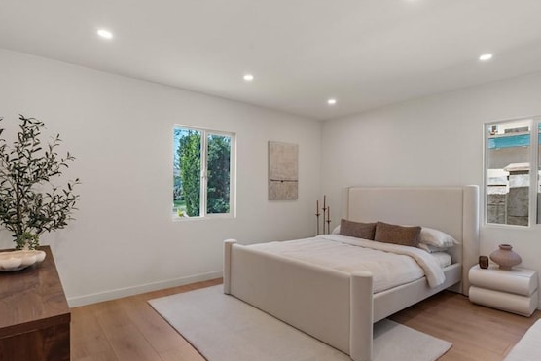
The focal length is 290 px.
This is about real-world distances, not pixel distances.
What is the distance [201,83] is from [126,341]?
2.92 m

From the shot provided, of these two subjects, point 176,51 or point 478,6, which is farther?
point 176,51

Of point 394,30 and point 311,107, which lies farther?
point 311,107

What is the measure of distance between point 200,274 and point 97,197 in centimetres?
167

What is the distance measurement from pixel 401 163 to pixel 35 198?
4.48m

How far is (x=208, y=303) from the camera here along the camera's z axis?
10.9ft

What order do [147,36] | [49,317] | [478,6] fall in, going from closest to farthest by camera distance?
[49,317]
[478,6]
[147,36]

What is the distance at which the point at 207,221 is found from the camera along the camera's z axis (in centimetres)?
424

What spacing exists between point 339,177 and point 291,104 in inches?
63.3

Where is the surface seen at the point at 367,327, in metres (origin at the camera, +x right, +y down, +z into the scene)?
(0.72, 1.09, 2.12)

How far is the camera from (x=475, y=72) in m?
3.25

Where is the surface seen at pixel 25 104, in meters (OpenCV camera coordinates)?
(-2.43, -0.75, 3.07)

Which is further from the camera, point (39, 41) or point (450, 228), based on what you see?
point (450, 228)

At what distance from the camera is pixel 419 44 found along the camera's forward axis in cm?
266

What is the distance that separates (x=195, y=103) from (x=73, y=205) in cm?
195

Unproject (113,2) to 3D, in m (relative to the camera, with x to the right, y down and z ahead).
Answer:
(-1.12, -1.27, 2.20)

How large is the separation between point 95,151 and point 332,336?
3.14 meters

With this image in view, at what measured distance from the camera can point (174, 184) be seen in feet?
13.3

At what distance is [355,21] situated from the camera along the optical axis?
7.64 feet

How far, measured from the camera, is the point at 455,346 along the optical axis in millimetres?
2330

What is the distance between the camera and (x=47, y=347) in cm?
105

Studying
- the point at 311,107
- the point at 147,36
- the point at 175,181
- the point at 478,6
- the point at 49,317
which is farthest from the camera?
the point at 311,107

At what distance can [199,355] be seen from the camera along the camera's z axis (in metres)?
2.29
